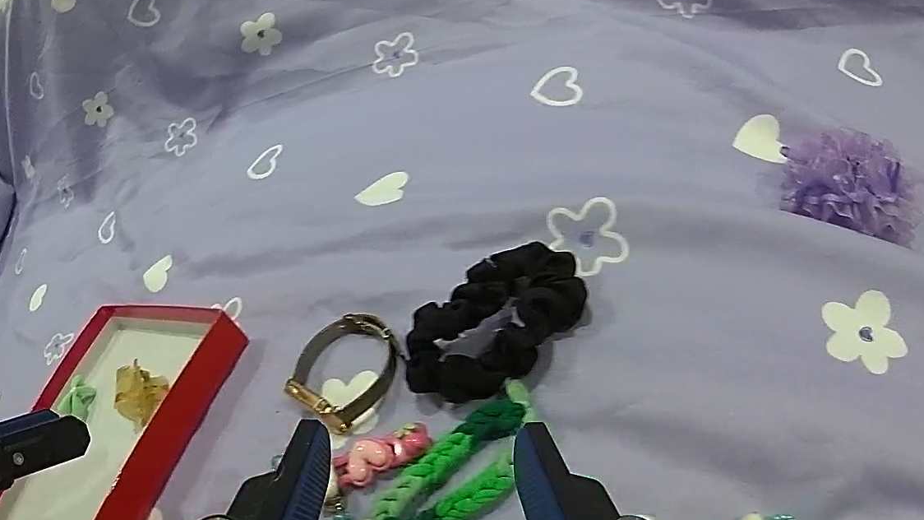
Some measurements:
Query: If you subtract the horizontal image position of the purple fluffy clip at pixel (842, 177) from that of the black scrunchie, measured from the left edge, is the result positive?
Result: No
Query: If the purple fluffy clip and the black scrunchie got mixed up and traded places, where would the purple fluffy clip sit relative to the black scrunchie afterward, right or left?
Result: Left
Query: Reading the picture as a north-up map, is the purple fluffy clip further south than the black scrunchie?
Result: No
